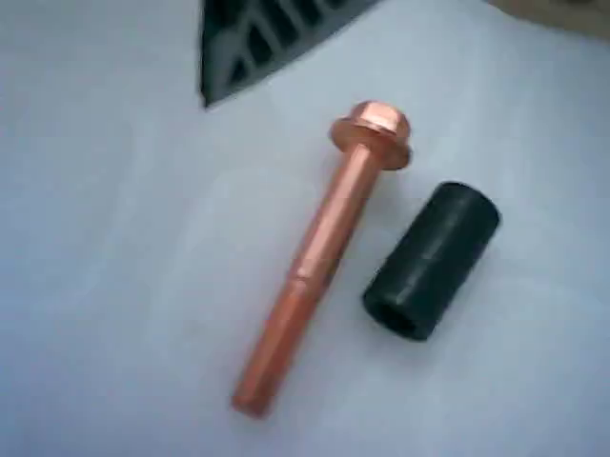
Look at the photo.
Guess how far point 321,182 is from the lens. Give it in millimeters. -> ~231 millimeters.
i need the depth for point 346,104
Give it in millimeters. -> ~220 millimeters.
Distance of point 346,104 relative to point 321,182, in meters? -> ~0.042 meters.
